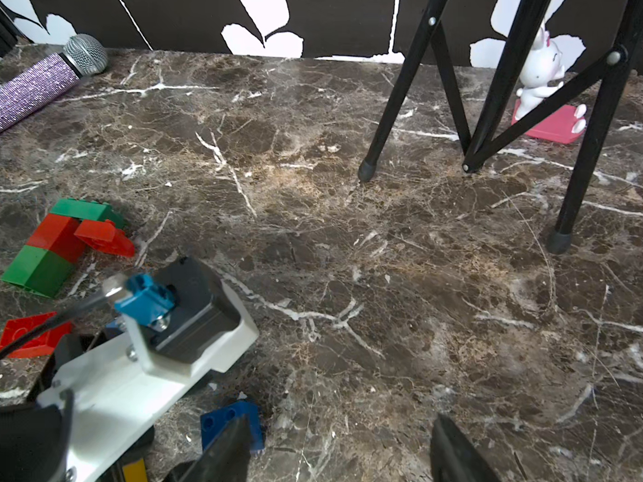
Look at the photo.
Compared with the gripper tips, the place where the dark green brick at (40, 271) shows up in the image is higher.
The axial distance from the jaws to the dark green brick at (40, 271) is 20.6 centimeters.
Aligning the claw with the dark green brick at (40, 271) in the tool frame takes 29.8 centimeters to the left and 6.4 centimeters down.
